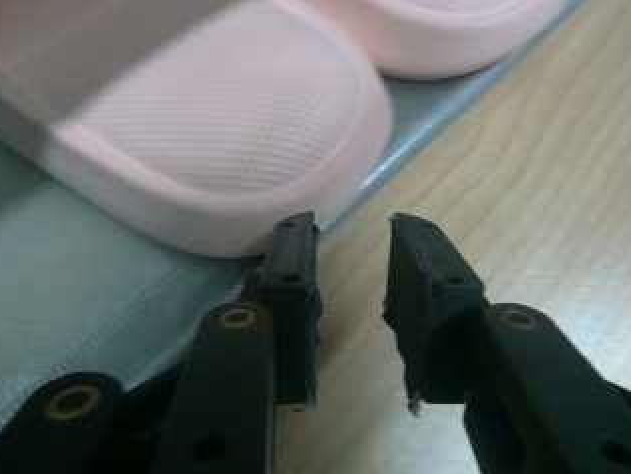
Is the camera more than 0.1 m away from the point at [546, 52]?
Yep
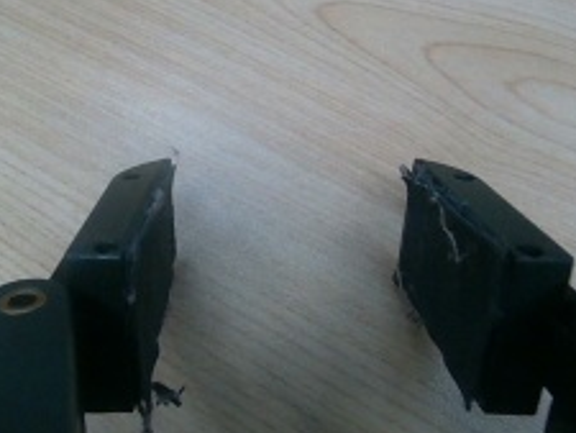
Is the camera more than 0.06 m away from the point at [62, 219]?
Yep
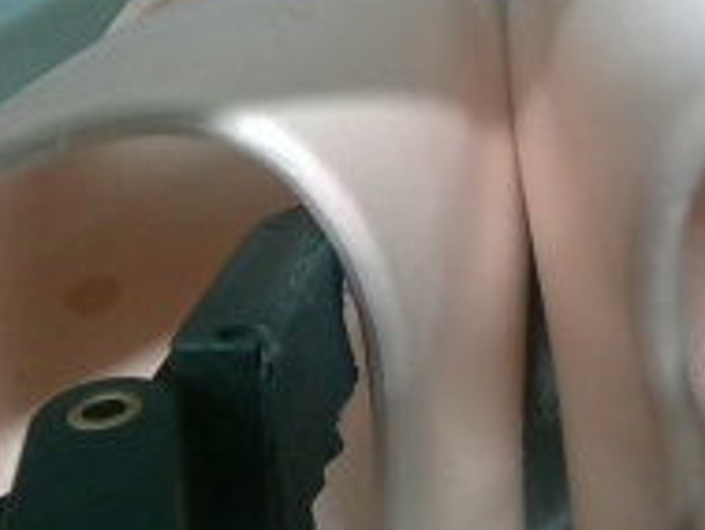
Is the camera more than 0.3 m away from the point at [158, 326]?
Nope
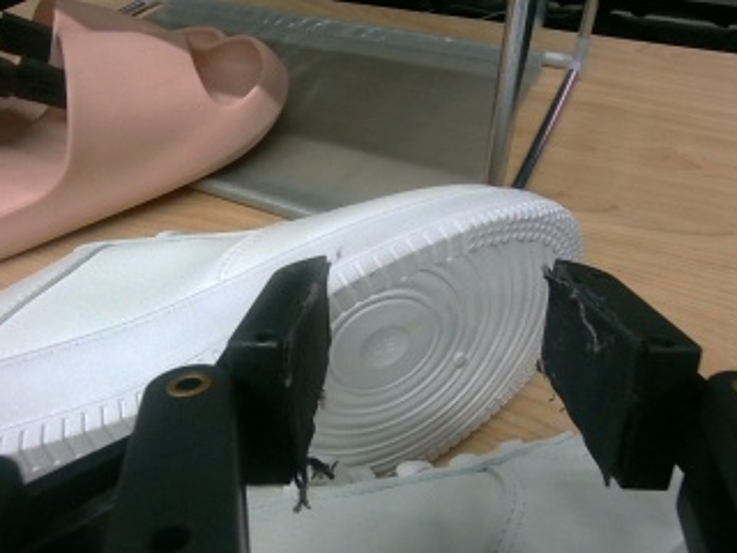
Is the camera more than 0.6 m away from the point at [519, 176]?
Nope
